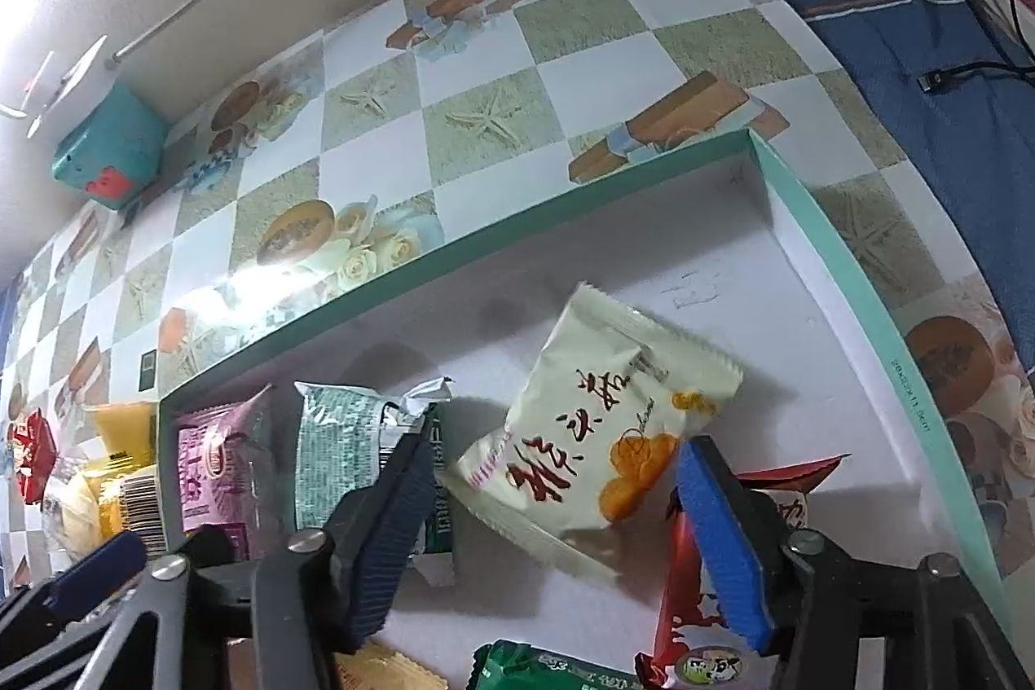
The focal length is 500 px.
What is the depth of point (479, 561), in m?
0.161
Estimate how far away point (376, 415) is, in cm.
16.0
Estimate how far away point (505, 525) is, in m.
0.148
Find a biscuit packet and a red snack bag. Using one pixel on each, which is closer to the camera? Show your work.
Biscuit packet: pixel (616, 389), depth ≈ 15.7 cm
Red snack bag: pixel (698, 661), depth ≈ 11.2 cm
Depths: 11.2 < 15.7
Answer: red snack bag
